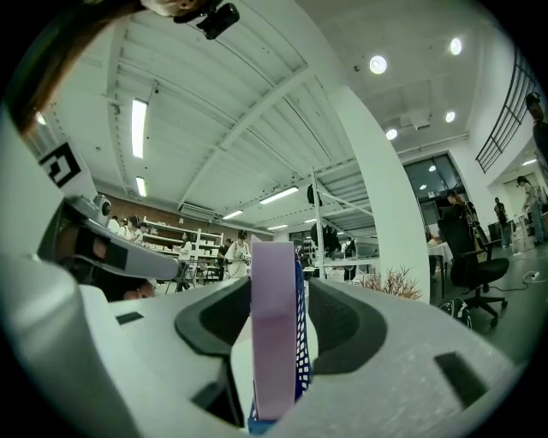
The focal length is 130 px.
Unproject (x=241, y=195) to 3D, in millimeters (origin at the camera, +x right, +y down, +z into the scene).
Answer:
(-1082, -616, 3945)

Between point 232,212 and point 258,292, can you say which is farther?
point 232,212

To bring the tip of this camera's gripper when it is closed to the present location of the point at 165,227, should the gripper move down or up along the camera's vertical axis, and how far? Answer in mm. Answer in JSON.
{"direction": "down", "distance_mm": 380}

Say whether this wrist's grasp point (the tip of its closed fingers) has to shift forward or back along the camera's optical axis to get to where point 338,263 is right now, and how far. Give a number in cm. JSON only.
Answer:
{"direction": "forward", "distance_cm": 85.8}

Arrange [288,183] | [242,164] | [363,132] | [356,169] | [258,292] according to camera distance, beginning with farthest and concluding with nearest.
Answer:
[288,183] → [242,164] → [356,169] → [363,132] → [258,292]

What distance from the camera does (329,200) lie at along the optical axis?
4141 millimetres

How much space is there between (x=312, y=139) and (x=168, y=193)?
4.672 m

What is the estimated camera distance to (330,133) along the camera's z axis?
5.963ft

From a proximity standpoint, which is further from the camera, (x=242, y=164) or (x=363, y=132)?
(x=242, y=164)

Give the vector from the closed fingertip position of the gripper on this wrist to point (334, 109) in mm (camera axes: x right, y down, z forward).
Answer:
(576, -1081, 869)

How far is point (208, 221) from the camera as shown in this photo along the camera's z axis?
16.945 ft

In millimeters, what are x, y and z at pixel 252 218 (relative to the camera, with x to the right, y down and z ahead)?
(-1050, 158, 5732)

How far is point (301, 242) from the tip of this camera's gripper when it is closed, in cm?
570.6

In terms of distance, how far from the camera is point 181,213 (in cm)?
455.0

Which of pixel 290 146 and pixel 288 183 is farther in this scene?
pixel 288 183

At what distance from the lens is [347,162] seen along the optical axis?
2.398 m

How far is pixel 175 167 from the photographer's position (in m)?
2.496

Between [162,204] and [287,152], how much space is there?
505.8 centimetres

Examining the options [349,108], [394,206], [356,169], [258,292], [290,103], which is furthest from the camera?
[290,103]

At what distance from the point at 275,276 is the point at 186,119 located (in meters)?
2.450

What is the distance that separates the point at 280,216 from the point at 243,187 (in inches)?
96.88

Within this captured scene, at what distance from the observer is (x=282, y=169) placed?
9.087ft

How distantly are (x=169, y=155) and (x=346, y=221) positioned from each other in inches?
133.65

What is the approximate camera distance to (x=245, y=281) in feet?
0.308

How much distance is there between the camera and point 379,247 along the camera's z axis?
22.34 inches

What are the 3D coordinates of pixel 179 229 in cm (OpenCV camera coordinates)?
(-355.4, 54.3, 411.7)

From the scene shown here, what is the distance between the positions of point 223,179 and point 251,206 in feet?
4.785
